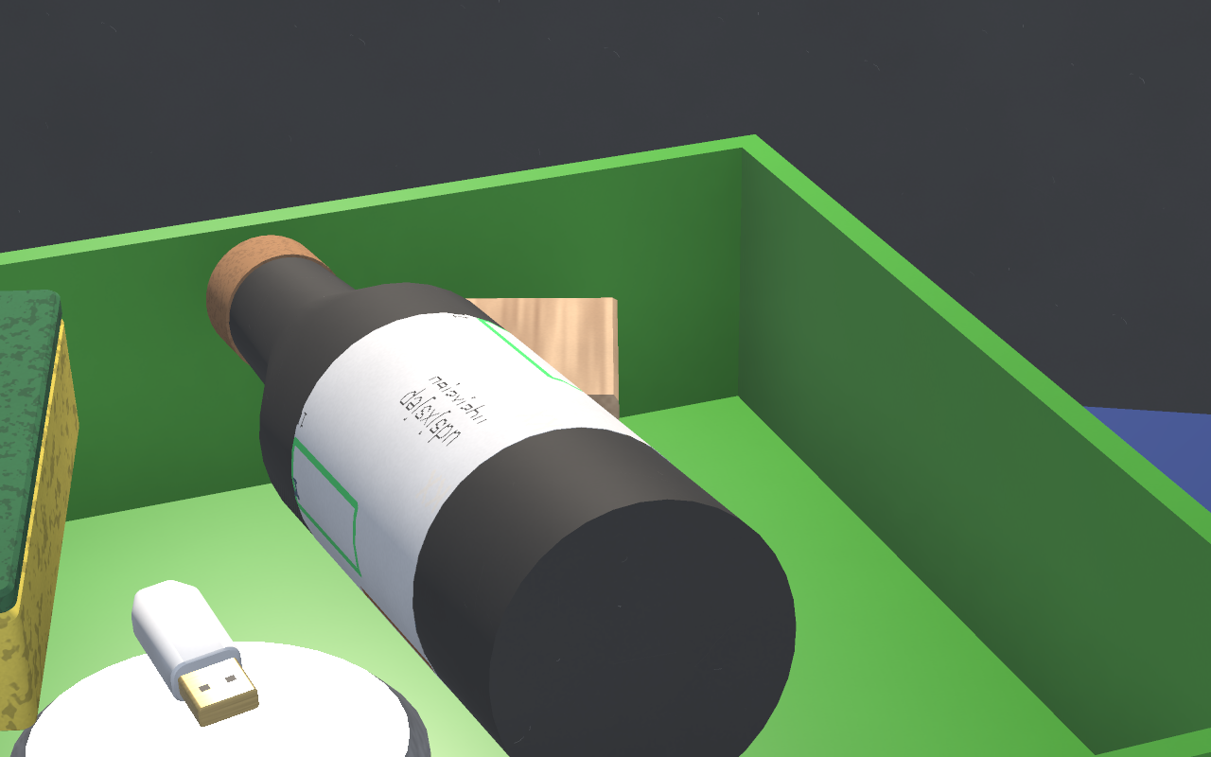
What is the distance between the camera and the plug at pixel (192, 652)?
Looks like 65.3 centimeters.

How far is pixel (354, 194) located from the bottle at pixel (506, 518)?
roughly 56.8 centimeters

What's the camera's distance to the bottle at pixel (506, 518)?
57.4 centimeters.

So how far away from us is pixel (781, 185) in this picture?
It's about 80.8 centimeters away.

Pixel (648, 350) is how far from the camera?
Maybe 84.3 centimeters.

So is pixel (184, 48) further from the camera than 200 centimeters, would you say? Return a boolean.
false

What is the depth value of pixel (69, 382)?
Somewhere near 71.4 centimeters.

